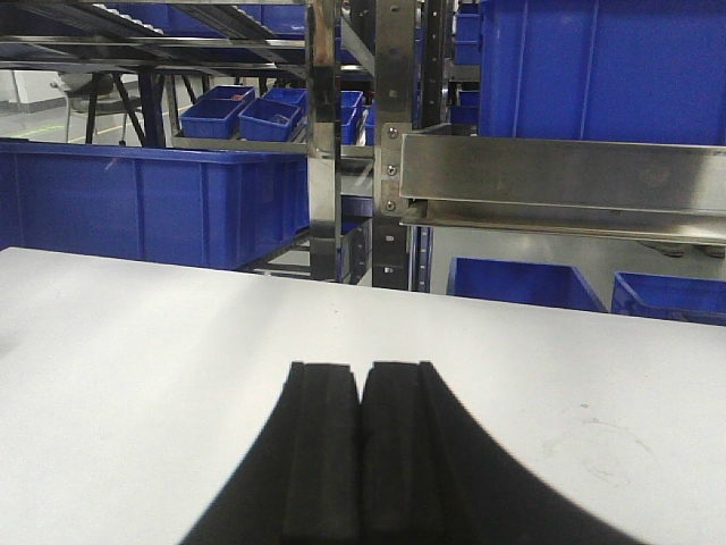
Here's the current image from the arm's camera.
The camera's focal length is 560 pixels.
Query: Find the distance between point [277, 419] and the camera. (Unit: centimetres) Digits only.
Result: 9.2
Query: Find the distance between point [18, 489] and the camera. (Unit: centimetres) Digits only.
Result: 37.4
Query: Find the distance between point [626, 116] and the camera. (Unit: centimetres) Digits only.
Result: 57.4
